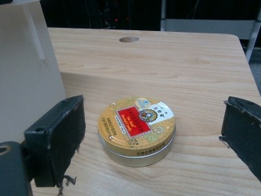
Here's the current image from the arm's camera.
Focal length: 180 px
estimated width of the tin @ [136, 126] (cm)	6.6
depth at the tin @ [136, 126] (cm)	15.7
